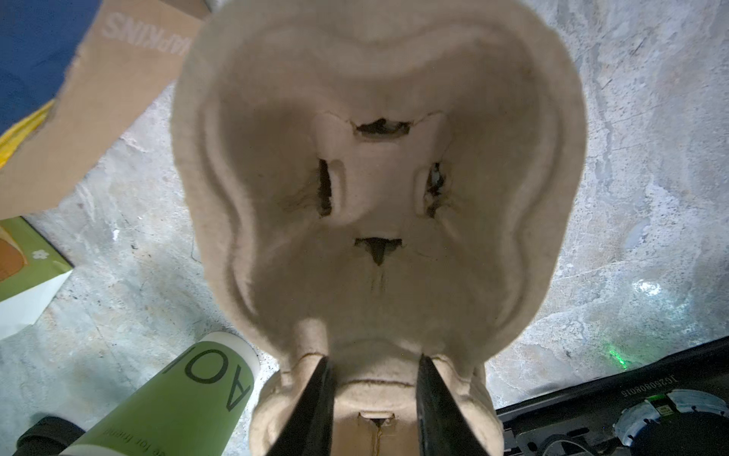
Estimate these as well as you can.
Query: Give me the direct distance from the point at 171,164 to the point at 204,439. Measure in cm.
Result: 17.4 centimetres
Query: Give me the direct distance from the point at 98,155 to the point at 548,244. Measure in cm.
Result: 27.7 centimetres
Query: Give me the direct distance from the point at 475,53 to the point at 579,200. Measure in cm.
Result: 13.6 centimetres
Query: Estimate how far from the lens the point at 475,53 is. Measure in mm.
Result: 61 millimetres
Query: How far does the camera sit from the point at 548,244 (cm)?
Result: 7.1 centimetres
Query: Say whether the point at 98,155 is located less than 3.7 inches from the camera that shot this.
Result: No
